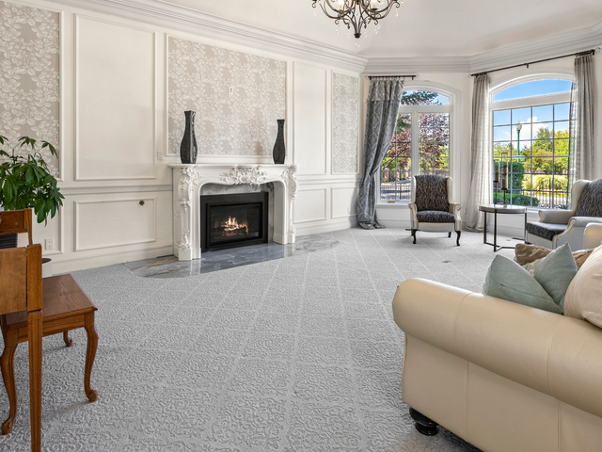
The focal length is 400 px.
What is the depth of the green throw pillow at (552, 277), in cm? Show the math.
Opposite edges: (533, 263), (561, 310)
True size ≈ 20.0 cm
Apparent size = √((561 - 533)² + (310 - 263)²) = 55 px
Distance from the camera = focal length · true size / apparent size = 400 · 20.0 / 55 = 145.5 cm
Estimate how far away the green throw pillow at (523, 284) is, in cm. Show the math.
Opposite edges: (482, 286), (561, 307)
True size ≈ 29.4 cm
Apparent size = √((561 - 482)² + (307 - 286)²) = 82 px
Distance from the camera = focal length · true size / apparent size = 400 · 29.4 / 82 = 143.4 cm
